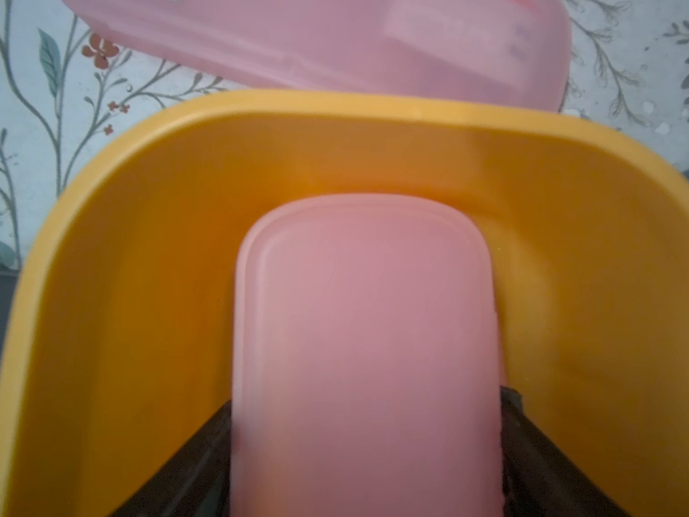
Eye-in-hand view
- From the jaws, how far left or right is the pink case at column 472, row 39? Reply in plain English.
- With respect to the gripper tips, the lateral displacement of the pink case at column 472, row 39 is 4.4 cm to the right.
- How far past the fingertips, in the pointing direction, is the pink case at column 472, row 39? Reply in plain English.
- The axial distance from the jaws to the pink case at column 472, row 39 is 9.3 cm.
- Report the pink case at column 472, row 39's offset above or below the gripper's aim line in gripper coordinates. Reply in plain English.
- In the gripper's own frame, the vertical correction needed to align with the pink case at column 472, row 39 is 10.3 cm up.
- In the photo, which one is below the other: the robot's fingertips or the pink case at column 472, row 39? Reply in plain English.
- The robot's fingertips appear below the pink case at column 472, row 39 in the photo.
